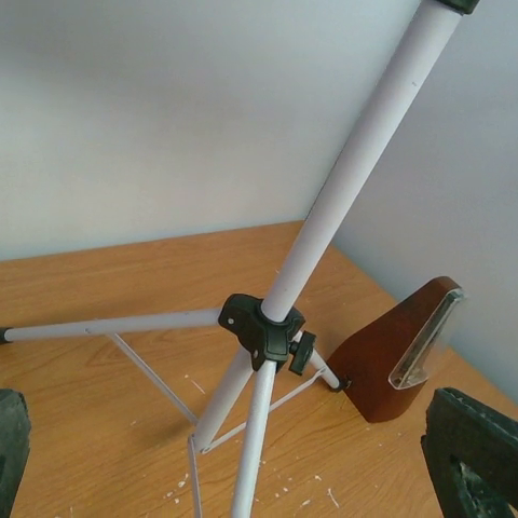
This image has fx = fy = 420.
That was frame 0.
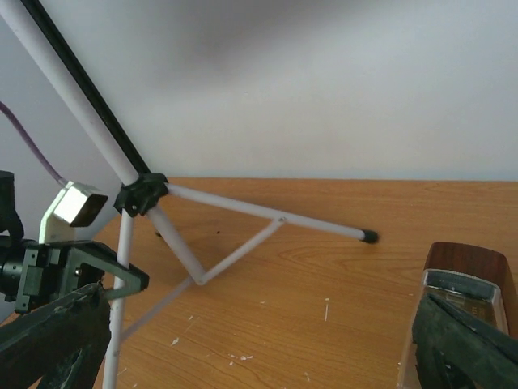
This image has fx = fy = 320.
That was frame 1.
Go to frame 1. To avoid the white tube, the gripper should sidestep right.
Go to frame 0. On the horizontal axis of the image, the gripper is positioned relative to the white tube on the left.
